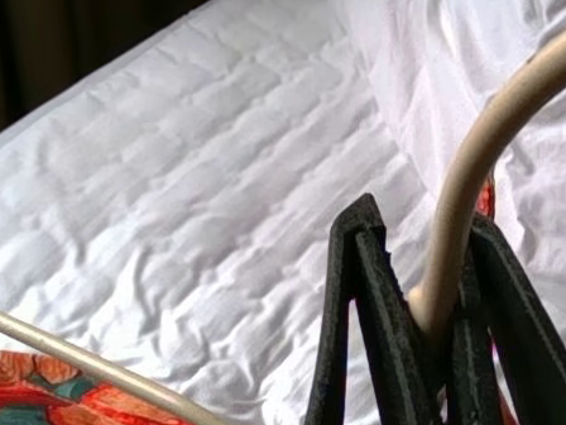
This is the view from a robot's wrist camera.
**Question:** What is the depth value of the surface at x=226, y=60, in mm? Reply in plain English.
**Answer:** About 1132mm.

**Question:** What depth would a depth sensor at the camera report for the surface at x=541, y=5, in mm? Reply in plain English.
**Answer:** Roughly 862mm from the viewpoint.

**Question:** The surface at x=90, y=318 vs the surface at x=461, y=10, which is nearer the lens? Reply in plain English.
**Answer:** The surface at x=90, y=318, I think.

**Question:** How do the surface at x=296, y=368 and the surface at x=204, y=214 compare, which is closer to the camera? Reply in plain English.
**Answer:** The surface at x=296, y=368 is closer to the camera.

**Question:** What's the z-distance of the surface at x=29, y=173 from the camera, in mm? Reply in plain English.
**Answer:** Roughly 959mm from the viewpoint.

